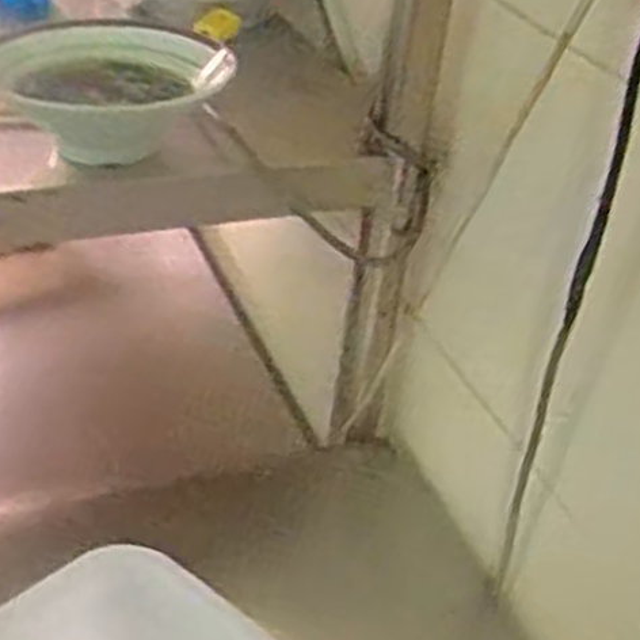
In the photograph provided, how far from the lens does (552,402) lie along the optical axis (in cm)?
82.1

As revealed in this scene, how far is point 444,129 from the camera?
93.4 cm

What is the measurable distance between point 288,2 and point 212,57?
0.253 m

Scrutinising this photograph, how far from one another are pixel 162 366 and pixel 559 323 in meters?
0.700

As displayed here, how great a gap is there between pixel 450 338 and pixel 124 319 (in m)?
0.695

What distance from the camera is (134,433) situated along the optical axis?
1.288m

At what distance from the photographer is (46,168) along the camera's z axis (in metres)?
0.819

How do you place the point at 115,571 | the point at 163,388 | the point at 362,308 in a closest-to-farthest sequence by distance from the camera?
the point at 115,571 → the point at 362,308 → the point at 163,388

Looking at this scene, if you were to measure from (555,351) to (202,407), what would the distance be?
0.591 metres

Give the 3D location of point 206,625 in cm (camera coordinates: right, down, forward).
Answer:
(-8.0, 21.7, 74.6)

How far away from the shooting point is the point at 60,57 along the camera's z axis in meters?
0.865

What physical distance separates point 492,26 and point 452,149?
11.0cm

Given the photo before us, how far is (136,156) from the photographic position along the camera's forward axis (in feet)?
2.740

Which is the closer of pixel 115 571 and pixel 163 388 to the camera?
pixel 115 571

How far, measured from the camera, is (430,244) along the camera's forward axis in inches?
35.46

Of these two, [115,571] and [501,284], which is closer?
[115,571]

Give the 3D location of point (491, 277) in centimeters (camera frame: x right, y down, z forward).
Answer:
(13.3, -3.3, 86.1)

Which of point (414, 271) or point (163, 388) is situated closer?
point (414, 271)

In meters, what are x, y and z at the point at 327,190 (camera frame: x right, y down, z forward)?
(0.005, -0.101, 0.847)

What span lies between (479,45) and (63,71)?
33.5cm

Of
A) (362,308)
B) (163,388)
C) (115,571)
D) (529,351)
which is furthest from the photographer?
(163,388)

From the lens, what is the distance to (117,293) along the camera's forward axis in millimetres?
1517

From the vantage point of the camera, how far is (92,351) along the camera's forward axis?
1423mm
